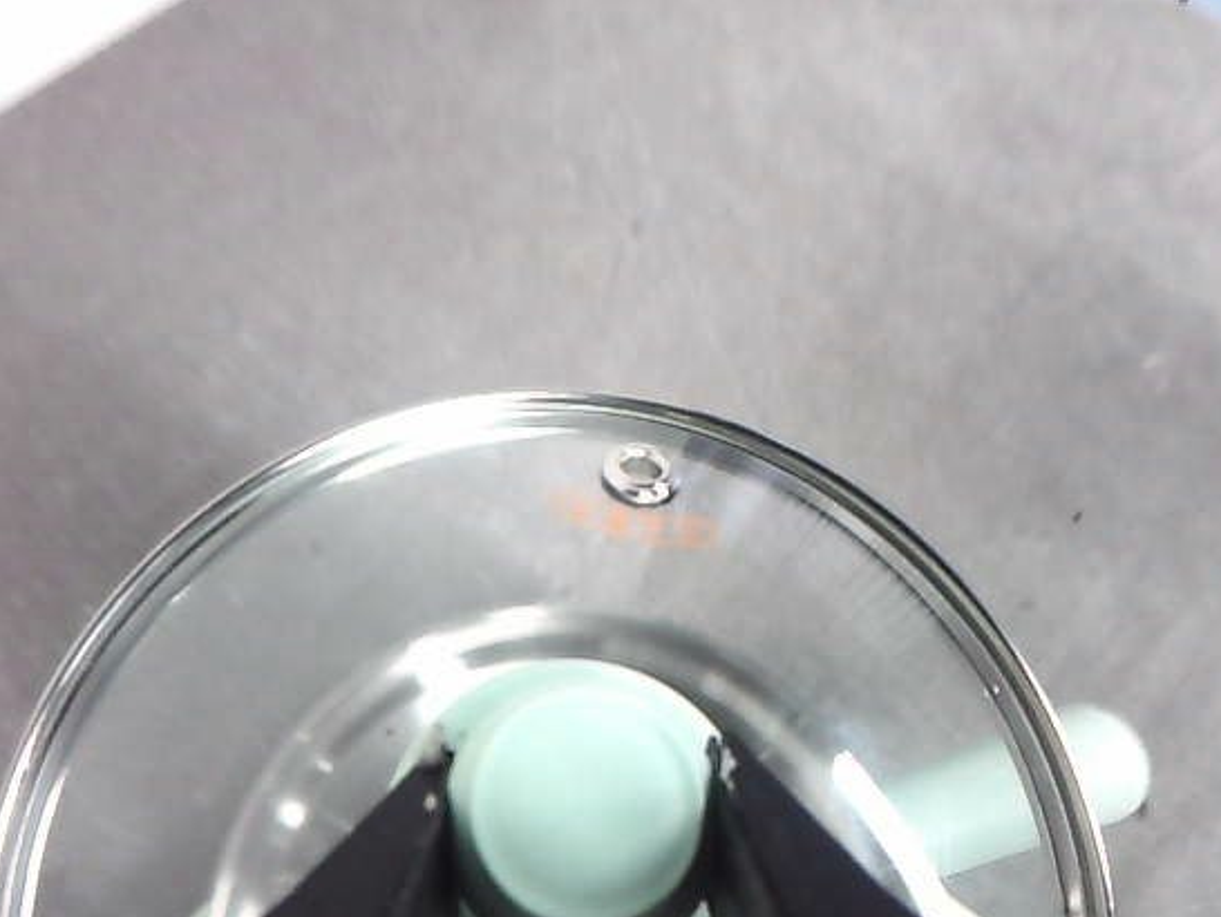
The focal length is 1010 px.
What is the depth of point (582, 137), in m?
0.528
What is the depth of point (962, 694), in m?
0.168
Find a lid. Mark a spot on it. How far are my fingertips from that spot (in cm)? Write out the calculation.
Where the fingertips would meet: pixel (590, 775), depth ≈ 12.3 cm
Lid: pixel (573, 584), depth ≈ 18.5 cm
Forward = object depth - fingertip depth = 18.5 - 12.3 = 6.2 cm
Right of the fingertips ≈ -0.3 cm
Down from the fingertips ≈ -2.0 cm
Total distance = √(forward² + right² + down²) = √(6.2² + (-0.3)² + (-2.0)²) = 6.5 cm
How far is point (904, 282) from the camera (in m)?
0.499
